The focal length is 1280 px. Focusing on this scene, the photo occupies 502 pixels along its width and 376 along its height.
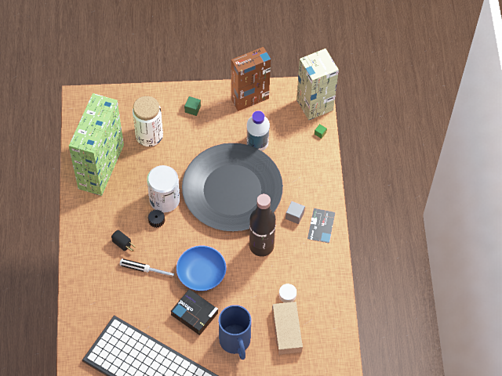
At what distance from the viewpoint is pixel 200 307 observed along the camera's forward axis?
2.96 meters

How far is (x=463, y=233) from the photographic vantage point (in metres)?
3.43

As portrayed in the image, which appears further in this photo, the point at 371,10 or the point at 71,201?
the point at 371,10

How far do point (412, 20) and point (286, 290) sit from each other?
5.627 feet

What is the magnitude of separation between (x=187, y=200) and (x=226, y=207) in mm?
95

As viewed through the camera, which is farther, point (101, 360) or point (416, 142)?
point (416, 142)

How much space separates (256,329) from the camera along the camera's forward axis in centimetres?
296.2

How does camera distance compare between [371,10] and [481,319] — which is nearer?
[481,319]

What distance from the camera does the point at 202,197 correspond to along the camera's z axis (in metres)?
3.12

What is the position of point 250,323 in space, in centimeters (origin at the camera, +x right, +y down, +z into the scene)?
(-0.1, 30.1, 284.8)

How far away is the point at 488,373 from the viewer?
125.94 inches

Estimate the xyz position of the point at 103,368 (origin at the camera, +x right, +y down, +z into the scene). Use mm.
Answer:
(-333, 409, 2897)

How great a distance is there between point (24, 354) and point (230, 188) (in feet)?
3.43

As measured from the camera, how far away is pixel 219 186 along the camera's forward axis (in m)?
3.14

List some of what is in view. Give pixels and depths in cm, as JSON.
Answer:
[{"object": "jar", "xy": [147, 121], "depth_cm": 308.8}, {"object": "screwdriver", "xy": [143, 267], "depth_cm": 301.3}]

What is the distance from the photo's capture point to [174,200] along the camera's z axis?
3072 millimetres

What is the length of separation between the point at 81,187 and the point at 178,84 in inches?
15.20

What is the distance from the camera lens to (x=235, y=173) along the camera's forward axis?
315.6 centimetres
